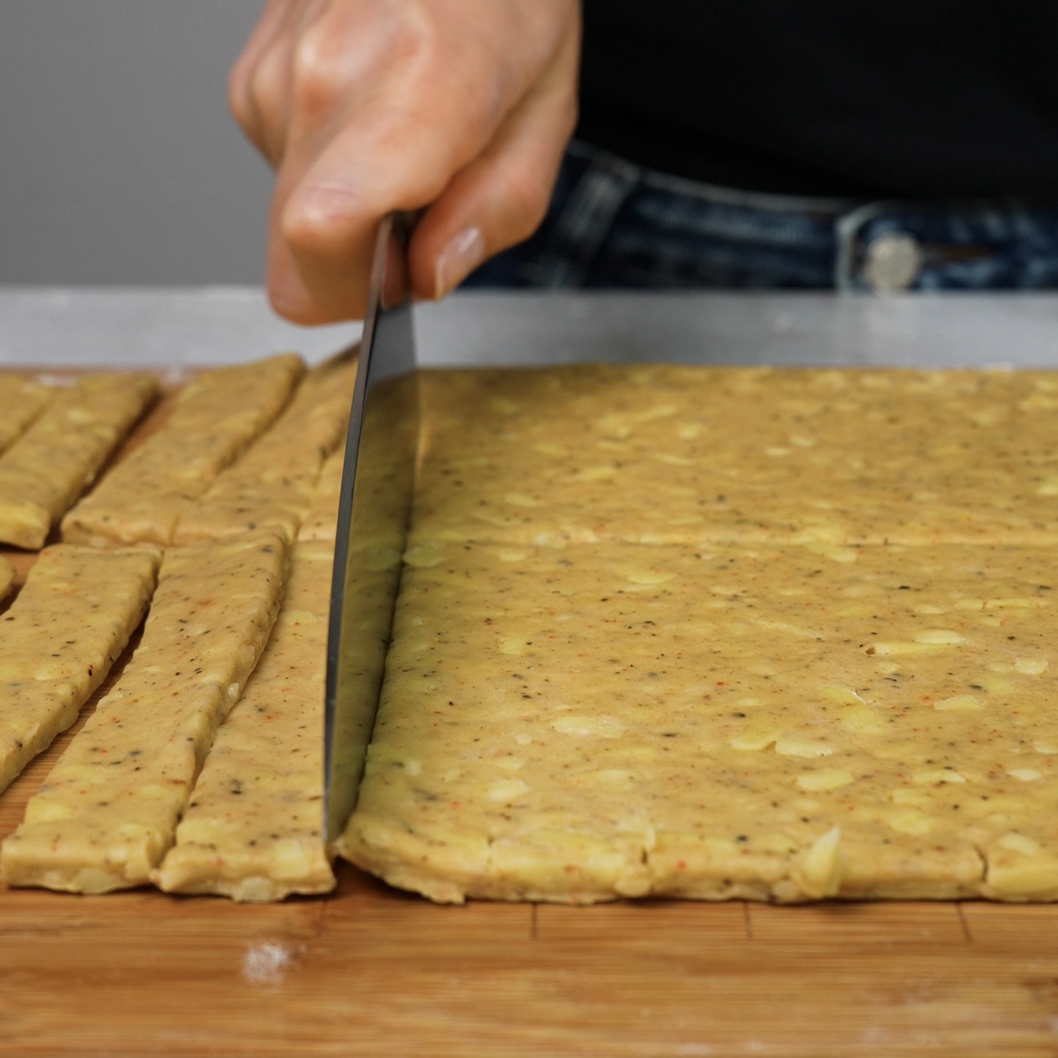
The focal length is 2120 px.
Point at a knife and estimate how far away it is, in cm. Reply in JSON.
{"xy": [371, 522], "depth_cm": 42.6}
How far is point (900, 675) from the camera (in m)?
0.408
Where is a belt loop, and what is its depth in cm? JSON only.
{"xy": [584, 219], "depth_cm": 66.7}
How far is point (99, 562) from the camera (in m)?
0.456
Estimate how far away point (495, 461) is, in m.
0.500
